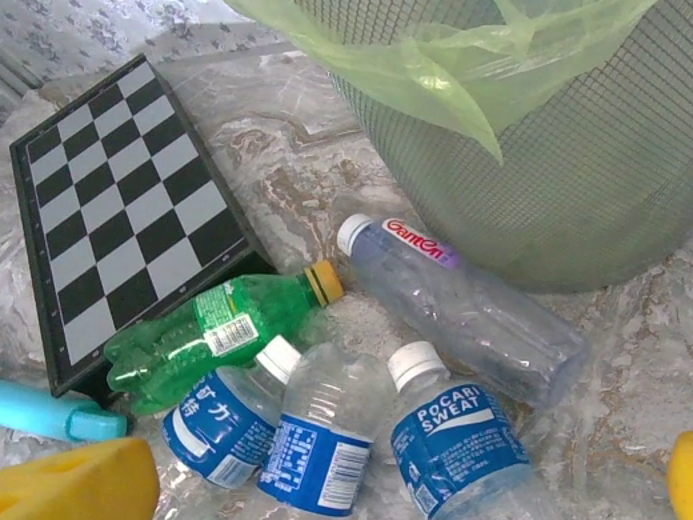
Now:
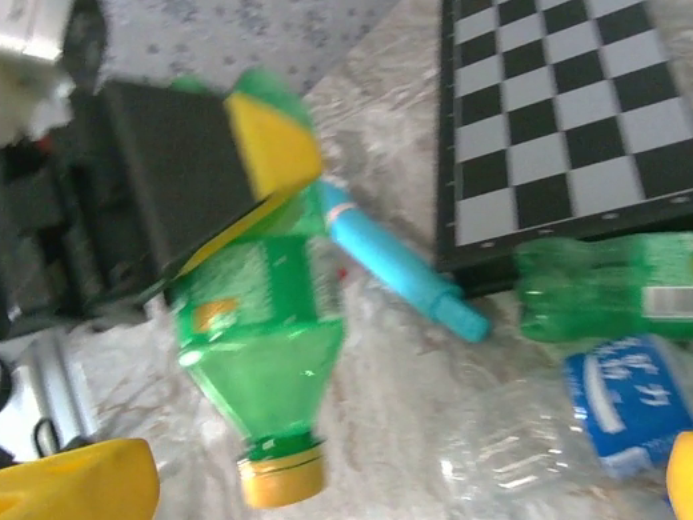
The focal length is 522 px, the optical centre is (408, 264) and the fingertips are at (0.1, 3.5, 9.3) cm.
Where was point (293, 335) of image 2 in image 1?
out of view
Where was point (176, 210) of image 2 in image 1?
out of view
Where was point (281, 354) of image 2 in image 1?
out of view
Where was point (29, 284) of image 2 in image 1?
out of view
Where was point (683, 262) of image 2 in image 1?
[224, 304]
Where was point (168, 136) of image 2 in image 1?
out of view
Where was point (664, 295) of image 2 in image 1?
[218, 335]
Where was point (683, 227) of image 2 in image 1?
[228, 277]
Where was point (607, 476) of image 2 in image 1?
[228, 490]
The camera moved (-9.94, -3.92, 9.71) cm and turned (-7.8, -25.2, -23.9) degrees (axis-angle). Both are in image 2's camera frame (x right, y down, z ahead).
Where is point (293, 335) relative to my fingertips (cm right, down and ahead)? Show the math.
Match in image 1: out of view, so can't triangulate
Depth ≈ 18.0 cm
Right of the camera = (x − centre x) × depth ÷ focal length = (293 − 408) × 18.0 ÷ 522 = -4.0 cm
Down from the camera = (y − centre y) × depth ÷ focal length = (335 − 264) × 18.0 ÷ 522 = 2.4 cm
From the fingertips = (right, down, depth) − fingertips = (-4.0, 2.4, 18.0) − (0.1, 3.5, 9.3) = (-4.1, -1.1, 8.7) cm
Is that point where the fingertips would close? no
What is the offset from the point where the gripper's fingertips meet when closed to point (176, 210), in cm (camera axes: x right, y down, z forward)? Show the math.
Match in image 1: out of view, so can't triangulate
Depth ≈ 15.2 cm
Right of the camera = (x − centre x) × depth ÷ focal length = (176 − 408) × 15.2 ÷ 522 = -6.8 cm
Down from the camera = (y − centre y) × depth ÷ focal length = (210 − 264) × 15.2 ÷ 522 = -1.6 cm
From the fingertips = (right, down, depth) − fingertips = (-6.8, -1.6, 15.2) − (0.1, 3.5, 9.3) = (-6.9, -5.1, 5.9) cm
Is that point where the fingertips would close? no
